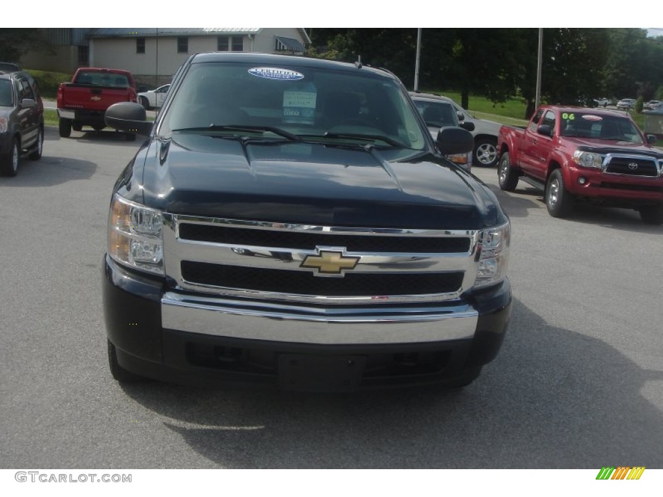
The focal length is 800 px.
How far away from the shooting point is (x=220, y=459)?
11.8ft

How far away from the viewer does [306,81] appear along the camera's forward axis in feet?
17.3

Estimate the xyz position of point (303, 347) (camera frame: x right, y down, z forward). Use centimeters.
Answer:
(-12, 44, 353)

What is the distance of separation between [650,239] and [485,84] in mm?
40261

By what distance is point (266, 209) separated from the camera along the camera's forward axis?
353 cm

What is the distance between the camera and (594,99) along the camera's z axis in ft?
190

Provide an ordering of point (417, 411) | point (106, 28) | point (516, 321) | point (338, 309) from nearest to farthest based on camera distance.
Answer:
point (338, 309)
point (417, 411)
point (516, 321)
point (106, 28)

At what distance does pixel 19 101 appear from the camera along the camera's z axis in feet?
45.2

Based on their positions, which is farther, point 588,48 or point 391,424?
point 588,48

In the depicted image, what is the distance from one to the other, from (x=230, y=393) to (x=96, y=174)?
34.3 ft

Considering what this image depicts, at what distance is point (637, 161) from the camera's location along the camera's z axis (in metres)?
11.9

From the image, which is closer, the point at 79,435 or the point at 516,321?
the point at 79,435

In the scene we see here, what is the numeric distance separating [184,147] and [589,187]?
8900 millimetres

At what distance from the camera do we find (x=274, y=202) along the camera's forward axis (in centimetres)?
354

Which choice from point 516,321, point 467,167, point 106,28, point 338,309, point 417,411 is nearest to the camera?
point 338,309

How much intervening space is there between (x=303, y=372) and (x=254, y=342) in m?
0.27

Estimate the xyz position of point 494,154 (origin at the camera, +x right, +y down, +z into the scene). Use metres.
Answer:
(3.91, -2.26, 19.17)

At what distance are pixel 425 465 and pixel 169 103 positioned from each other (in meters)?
2.76

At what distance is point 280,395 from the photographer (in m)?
4.36

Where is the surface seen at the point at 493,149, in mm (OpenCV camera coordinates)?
(3868, -2380, 19141)

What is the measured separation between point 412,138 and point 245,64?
4.07 feet

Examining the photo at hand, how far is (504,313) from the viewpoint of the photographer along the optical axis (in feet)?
13.0

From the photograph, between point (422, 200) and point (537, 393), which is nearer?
point (422, 200)
